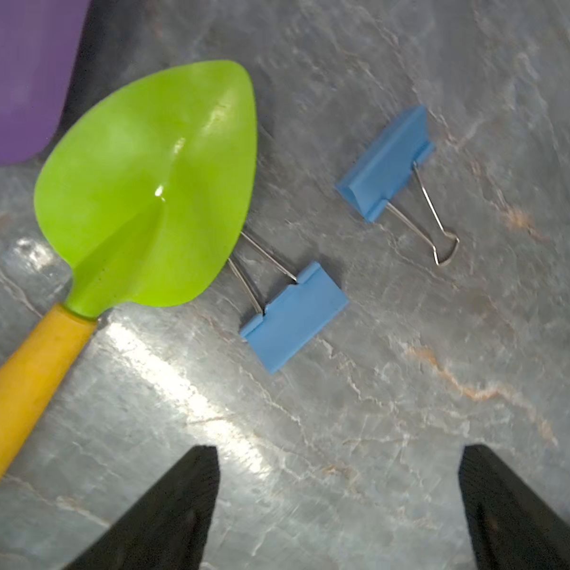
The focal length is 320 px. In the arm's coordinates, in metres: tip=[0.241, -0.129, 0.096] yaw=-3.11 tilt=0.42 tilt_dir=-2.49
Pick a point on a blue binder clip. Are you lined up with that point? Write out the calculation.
Blue binder clip: pixel (382, 173)
Where the gripper would land: (288, 363)
Gap right in the picture ≈ 0.049 m
Gap up in the picture ≈ 0.083 m
Picture right, in the arm's axes = (cos(yaw), sin(yaw)) = (cos(-3.11), sin(-3.11)) = (-1.000, -0.032)
Picture up, in the arm's axes = (-sin(yaw), cos(yaw)) = (0.032, -1.000)
Move = gap right · picture right + gap up · picture up = 0.049 · (-1.000, -0.032) + 0.083 · (0.032, -1.000) = (-0.046, -0.085) m
Target = tip + move = (0.241, -0.129) + (-0.046, -0.085) = (0.195, -0.214) m
Distance to move = √((-0.046)² + (-0.085)²) = 0.097 m
Lined up (within 0.02 m)? 0.097 ≥ 0.02, so no
